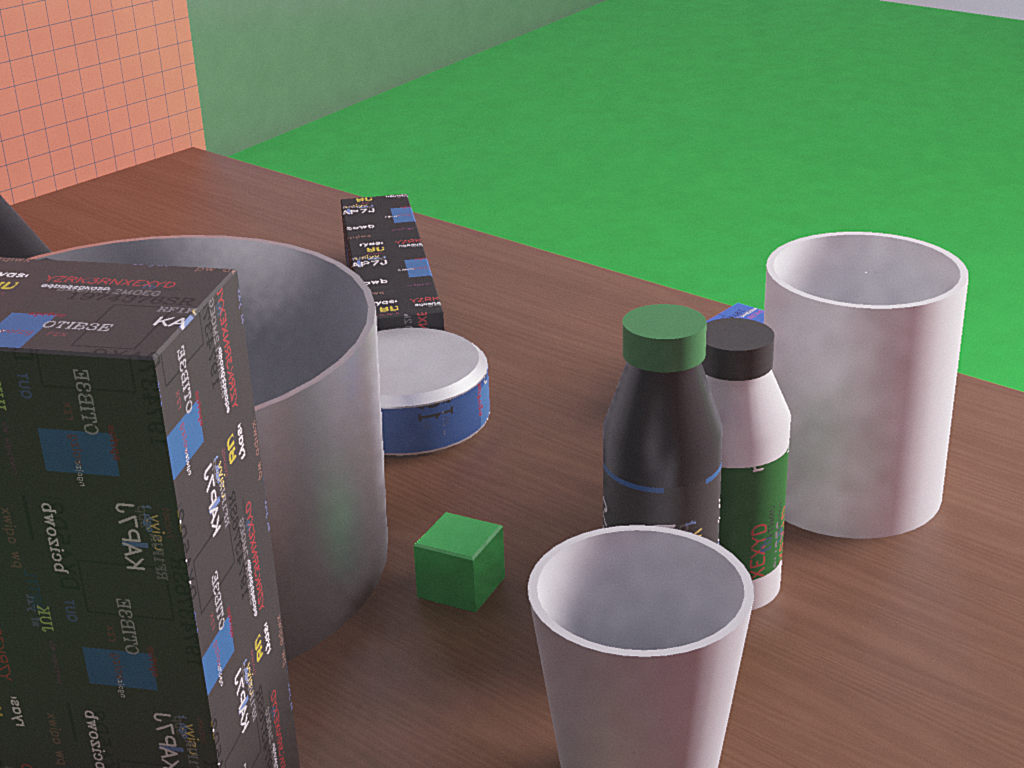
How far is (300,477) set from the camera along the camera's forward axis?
1.822ft

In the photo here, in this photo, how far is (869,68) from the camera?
450.9 centimetres

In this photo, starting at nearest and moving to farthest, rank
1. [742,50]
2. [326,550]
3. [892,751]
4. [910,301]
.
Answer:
[892,751] → [326,550] → [910,301] → [742,50]

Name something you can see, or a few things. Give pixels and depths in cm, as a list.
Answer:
- can [430, 391]: 71.2 cm

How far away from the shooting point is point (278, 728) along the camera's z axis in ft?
1.55

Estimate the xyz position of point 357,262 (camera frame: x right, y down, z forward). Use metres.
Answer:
(-0.089, -0.070, 0.847)

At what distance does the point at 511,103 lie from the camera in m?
4.30

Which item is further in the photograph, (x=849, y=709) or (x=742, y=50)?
(x=742, y=50)

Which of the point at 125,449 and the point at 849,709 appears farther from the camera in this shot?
the point at 849,709

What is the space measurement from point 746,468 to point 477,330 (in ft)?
1.02

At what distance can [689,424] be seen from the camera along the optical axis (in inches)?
20.74

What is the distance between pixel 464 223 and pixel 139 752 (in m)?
3.05

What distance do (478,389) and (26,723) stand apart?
33.8 cm

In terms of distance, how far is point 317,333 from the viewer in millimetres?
678

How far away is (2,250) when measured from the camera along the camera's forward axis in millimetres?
681

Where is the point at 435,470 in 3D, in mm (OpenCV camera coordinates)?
(-37, 42, 713)

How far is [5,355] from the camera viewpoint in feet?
1.22

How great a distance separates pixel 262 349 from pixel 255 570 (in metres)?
0.27
